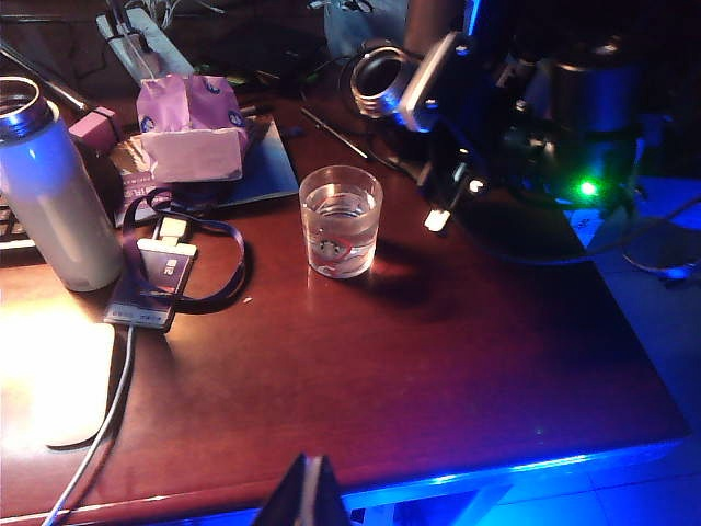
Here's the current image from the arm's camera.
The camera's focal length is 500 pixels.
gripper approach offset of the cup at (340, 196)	39.4 centimeters.
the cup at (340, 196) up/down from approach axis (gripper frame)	Down by 9.9 centimeters.
